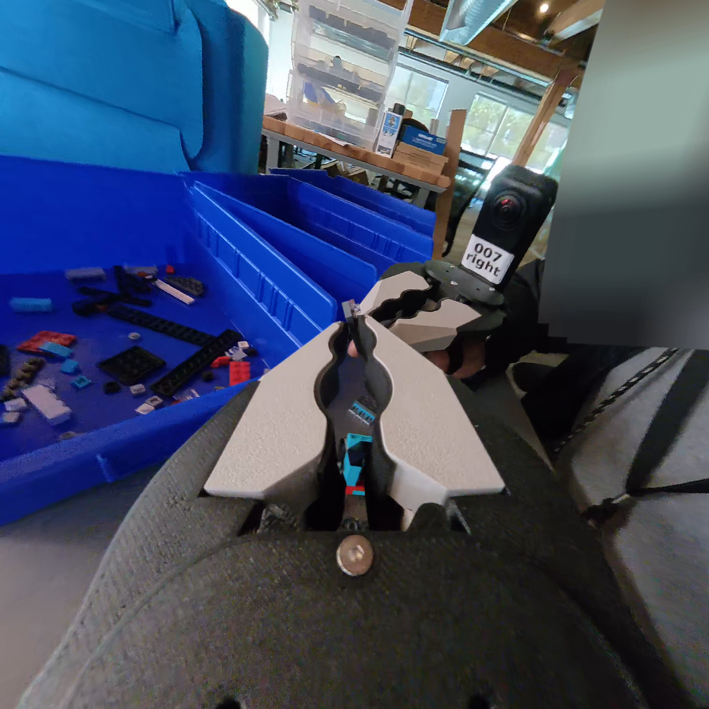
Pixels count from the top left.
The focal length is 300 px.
- I'd like to know the distance between the wooden bench at 364,153 and the surface at 306,93.
- 35 centimetres.
- How far into the scene is the surface at 398,160, counting from the camera?
- 135 centimetres.
- what is distance of the surface at 459,388 to the camera
- 9 centimetres.
- Depth to the surface at 168,130, please.
- 37 centimetres.
